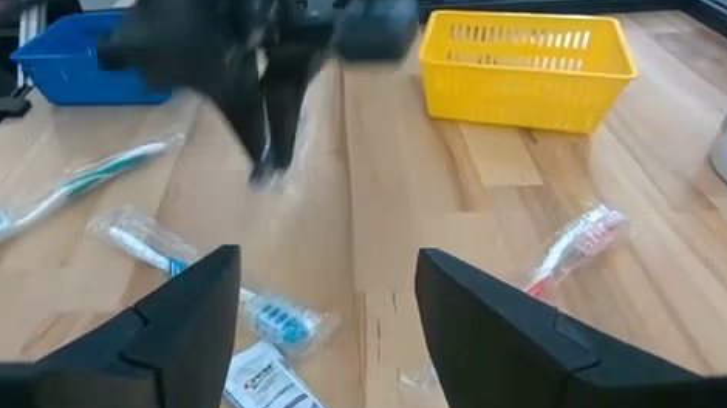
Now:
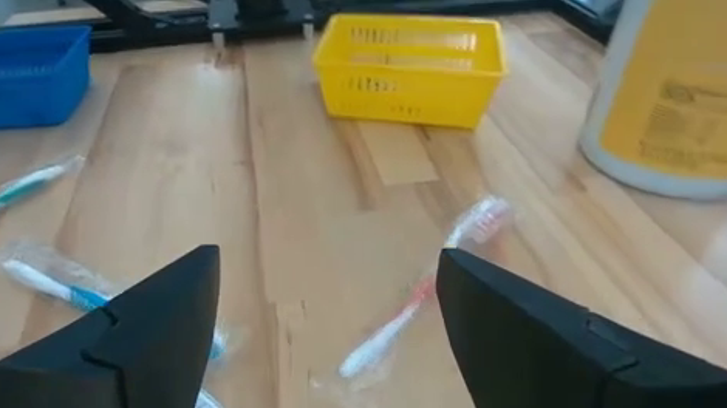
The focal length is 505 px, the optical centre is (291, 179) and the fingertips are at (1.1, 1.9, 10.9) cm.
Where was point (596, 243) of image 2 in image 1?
[725, 267]
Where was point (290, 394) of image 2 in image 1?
[377, 385]
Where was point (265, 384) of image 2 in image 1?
[352, 371]
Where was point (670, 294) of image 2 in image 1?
out of view
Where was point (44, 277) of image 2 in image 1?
[144, 246]
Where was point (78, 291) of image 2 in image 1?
[176, 263]
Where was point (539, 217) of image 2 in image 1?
[657, 232]
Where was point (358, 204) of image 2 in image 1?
[455, 204]
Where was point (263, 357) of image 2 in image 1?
[352, 345]
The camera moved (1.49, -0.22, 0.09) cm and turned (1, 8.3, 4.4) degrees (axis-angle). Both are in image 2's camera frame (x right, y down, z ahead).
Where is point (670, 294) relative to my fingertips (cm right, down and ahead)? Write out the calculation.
In image 1: out of view, so can't triangulate
Estimated depth: about 27.6 cm
Right of the camera: about 21.0 cm
Down from the camera: about 6.4 cm
From the fingertips = (right, down, depth) - fingertips = (21.0, 6.4, 27.6) - (1.1, 1.9, 10.9) = (19.9, 4.5, 16.7) cm
Would closing now pinch that exact spot? no
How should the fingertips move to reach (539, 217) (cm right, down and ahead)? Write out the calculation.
In image 1: (657, 232)
Lens distortion: small, but the point shifts too little to triangulate reliably
Estimated depth: about 33.1 cm
Right of the camera = (x - centre x) * depth / focal length = (539 - 291) * 33.1 / 505 = 16.3 cm
Down from the camera = (y - centre y) * depth / focal length = (217 - 179) * 33.1 / 505 = 2.5 cm
From the fingertips = (right, down, depth) - fingertips = (16.3, 2.5, 33.1) - (1.1, 1.9, 10.9) = (15.2, 0.6, 22.2) cm
Would closing now pinch that exact spot? no
